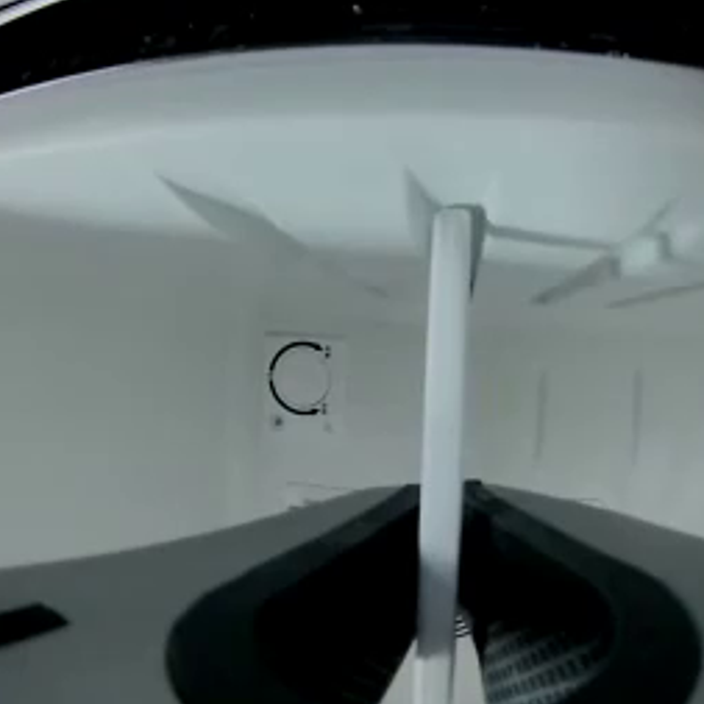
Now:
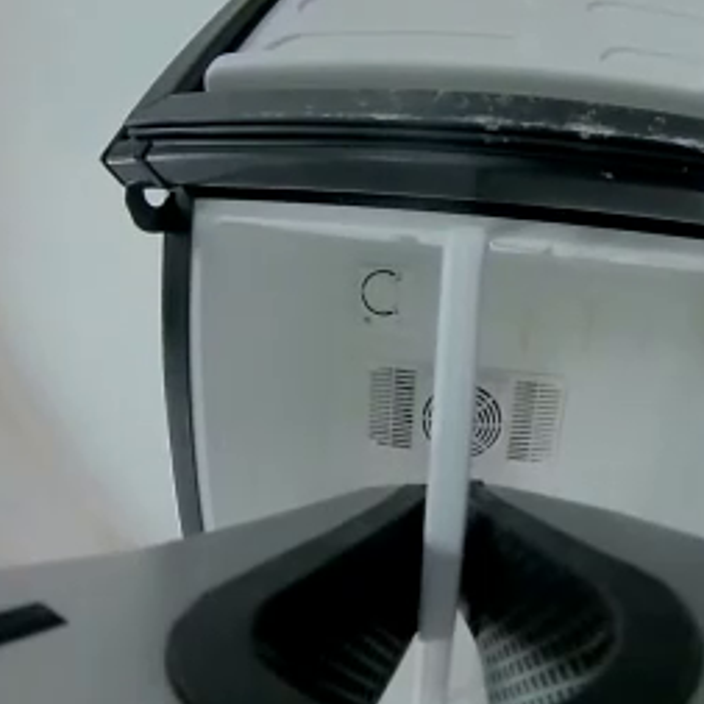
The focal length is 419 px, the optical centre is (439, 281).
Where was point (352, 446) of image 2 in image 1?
hidden
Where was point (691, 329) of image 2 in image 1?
out of view
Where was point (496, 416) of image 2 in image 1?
hidden
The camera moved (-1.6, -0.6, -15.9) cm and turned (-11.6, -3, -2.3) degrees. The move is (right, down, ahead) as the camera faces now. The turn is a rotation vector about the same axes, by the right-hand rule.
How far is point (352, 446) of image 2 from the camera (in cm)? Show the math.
Match in image 1: hidden, so can't triangulate
Depth by eye ≈ 43.4 cm
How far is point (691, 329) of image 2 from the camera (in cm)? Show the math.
Match in image 1: out of view, so can't triangulate
Depth by eye ≈ 37.7 cm
